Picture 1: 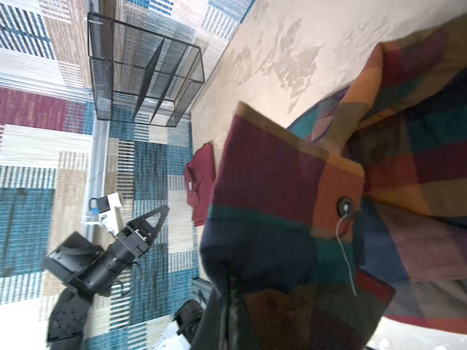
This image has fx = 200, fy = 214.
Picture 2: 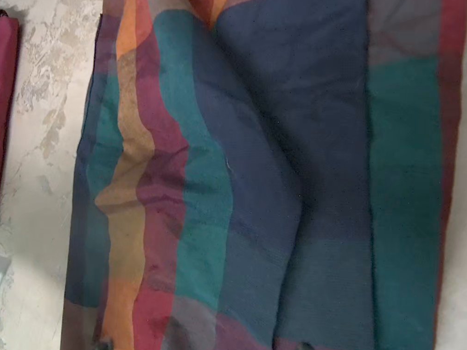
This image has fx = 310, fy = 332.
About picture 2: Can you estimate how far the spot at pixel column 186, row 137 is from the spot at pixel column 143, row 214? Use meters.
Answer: My estimate is 0.07 meters.
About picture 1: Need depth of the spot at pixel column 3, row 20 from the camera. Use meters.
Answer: That's 0.50 meters.
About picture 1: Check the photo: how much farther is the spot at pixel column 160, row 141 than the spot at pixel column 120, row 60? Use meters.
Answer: Something like 0.25 meters.
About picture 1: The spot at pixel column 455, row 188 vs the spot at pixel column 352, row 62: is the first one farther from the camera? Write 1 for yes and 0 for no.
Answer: 0
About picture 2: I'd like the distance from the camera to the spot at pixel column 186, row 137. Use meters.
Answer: 0.22 meters, roughly.
